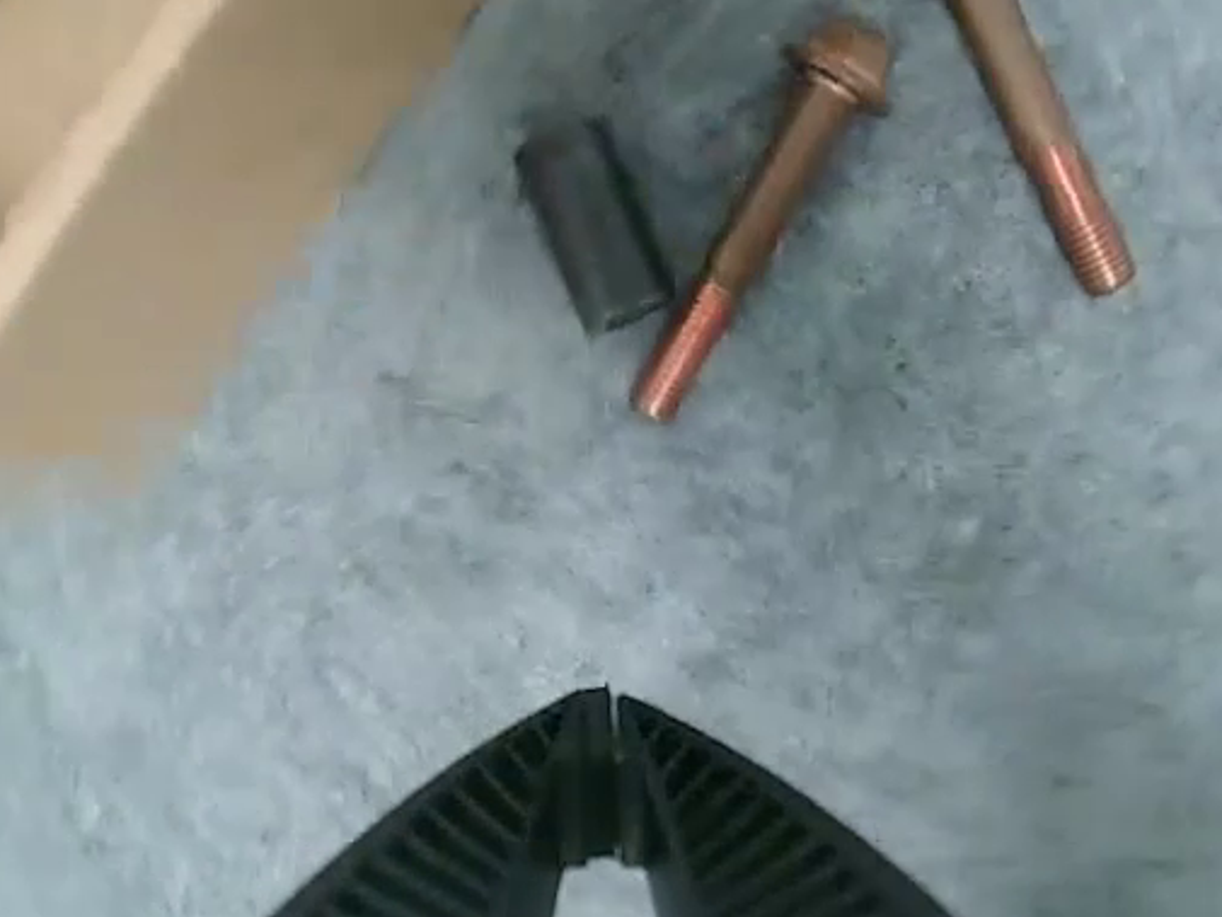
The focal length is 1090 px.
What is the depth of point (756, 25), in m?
0.20
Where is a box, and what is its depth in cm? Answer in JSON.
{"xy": [141, 122], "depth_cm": 14.6}
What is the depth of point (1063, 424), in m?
0.20
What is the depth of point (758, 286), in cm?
20.2
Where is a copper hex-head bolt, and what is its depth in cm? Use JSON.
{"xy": [845, 61], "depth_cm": 18.0}
